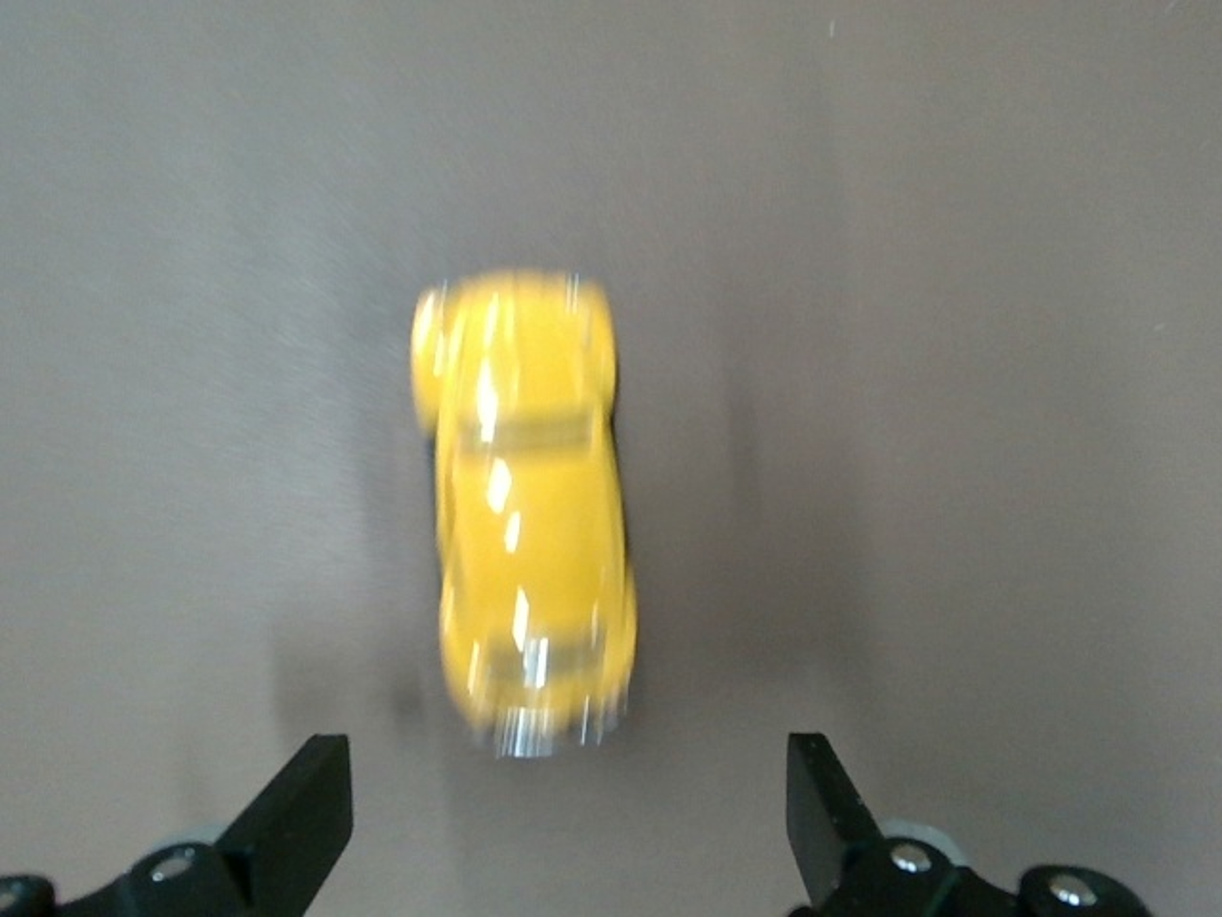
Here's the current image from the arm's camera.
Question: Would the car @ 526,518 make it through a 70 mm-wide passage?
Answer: Yes

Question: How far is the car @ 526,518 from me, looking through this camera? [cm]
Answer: 15.5 cm

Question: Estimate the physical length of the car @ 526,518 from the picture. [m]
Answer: 0.126 m

